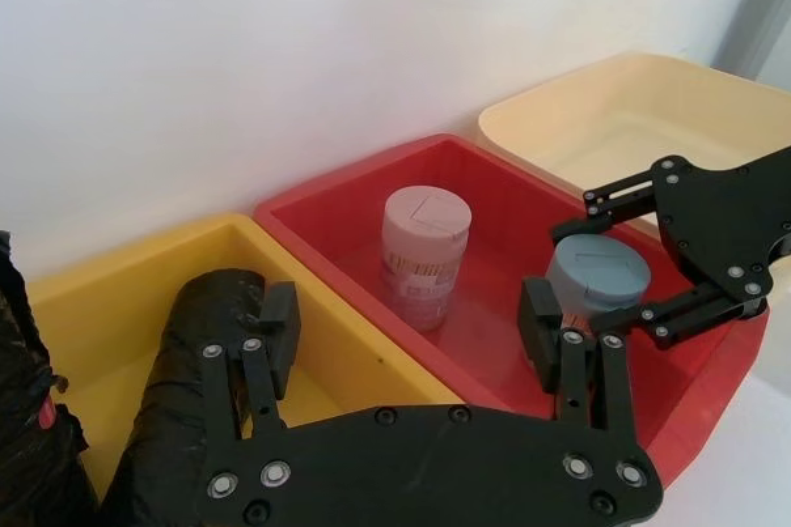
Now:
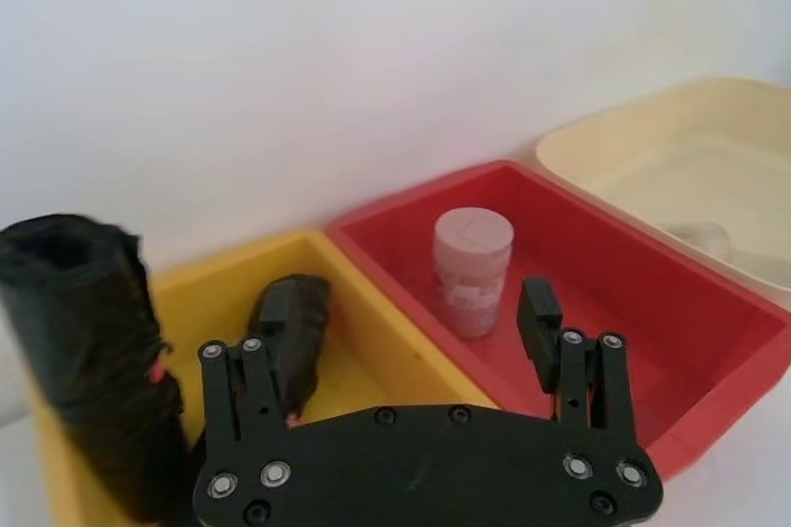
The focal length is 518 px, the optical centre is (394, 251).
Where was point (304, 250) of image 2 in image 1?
[231, 240]
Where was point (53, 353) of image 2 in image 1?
out of view
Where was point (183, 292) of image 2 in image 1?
[79, 297]
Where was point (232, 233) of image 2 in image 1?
[140, 222]
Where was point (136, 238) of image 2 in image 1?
[4, 236]
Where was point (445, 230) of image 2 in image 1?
[397, 213]
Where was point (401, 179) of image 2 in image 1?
[339, 155]
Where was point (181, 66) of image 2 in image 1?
[60, 1]
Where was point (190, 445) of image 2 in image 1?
[99, 498]
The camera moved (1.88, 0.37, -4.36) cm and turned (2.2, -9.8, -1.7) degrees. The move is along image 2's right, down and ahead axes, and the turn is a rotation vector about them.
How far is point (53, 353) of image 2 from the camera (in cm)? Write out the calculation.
In image 1: out of view, so can't triangulate
Estimated depth ≈ 18.3 cm
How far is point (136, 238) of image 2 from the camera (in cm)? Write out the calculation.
In image 1: (4, 236)
Lens distortion: small
Corrected for the turn = (4, 236) rotated by (-2.2, 9.8, 1.7) degrees = (129, 247)
Shift in y = 247 - 238 = 9 px, too small to triangulate
Estimated depth ≈ 19.9 cm
